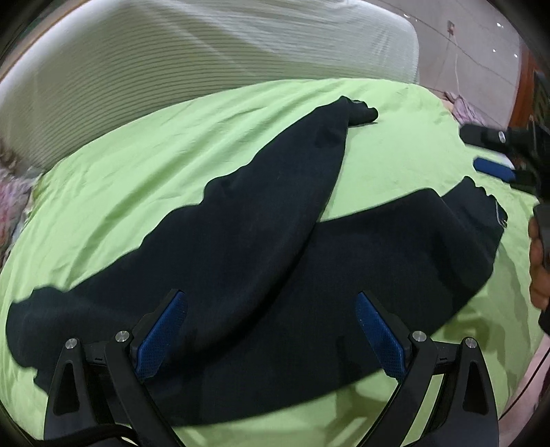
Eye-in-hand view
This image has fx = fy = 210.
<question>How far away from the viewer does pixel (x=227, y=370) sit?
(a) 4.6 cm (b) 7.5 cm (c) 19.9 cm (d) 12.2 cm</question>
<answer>d</answer>
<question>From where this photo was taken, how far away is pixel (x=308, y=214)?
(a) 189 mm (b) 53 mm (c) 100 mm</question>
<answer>a</answer>
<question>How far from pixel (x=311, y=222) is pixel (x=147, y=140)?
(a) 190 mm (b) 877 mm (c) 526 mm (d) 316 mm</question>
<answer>d</answer>
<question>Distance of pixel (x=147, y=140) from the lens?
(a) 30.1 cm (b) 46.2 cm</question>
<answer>a</answer>
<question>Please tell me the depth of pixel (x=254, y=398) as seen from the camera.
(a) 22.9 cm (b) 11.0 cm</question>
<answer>b</answer>
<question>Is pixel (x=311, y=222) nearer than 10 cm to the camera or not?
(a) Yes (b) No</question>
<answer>b</answer>
